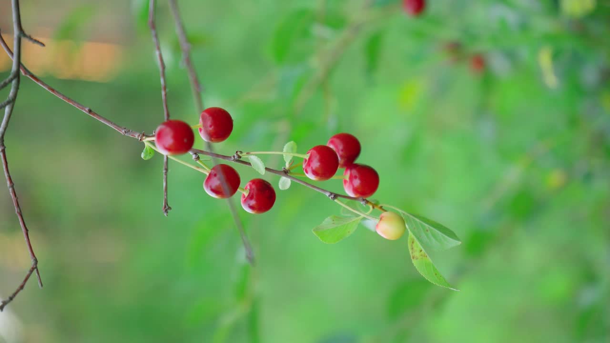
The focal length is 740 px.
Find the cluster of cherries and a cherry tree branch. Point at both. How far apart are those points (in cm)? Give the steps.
Cluster of cherries: pixel (261, 188), depth ≈ 36.4 cm
Cherry tree branch: pixel (288, 176), depth ≈ 34.3 cm
Difference across the image ≈ 1.5 cm
Depth difference = 36.4 − 34.3 = 2.1 cm
Total distance = √(difference across the image² + depth difference²) = √(1.5² + 2.1²) = 2.6 cm
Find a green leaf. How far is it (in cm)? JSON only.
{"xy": [431, 232], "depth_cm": 35.0}
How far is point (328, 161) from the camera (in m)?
0.355
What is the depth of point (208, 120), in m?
0.343
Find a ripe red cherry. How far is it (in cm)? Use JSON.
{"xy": [174, 137], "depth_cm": 31.6}
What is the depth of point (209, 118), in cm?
34.3
